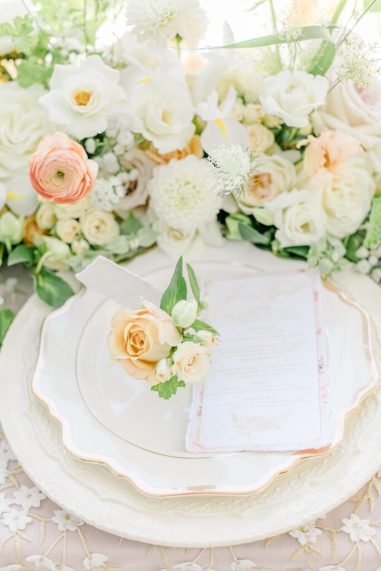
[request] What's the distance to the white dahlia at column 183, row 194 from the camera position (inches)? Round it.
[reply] 35 in
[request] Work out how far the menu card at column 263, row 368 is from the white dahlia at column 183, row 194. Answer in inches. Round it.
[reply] 8 in
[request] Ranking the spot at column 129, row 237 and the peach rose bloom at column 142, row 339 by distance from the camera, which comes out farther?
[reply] the spot at column 129, row 237
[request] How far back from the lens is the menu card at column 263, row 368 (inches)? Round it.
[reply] 32 in
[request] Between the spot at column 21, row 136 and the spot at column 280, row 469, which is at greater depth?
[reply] the spot at column 21, row 136
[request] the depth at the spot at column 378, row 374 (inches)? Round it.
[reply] 32 in
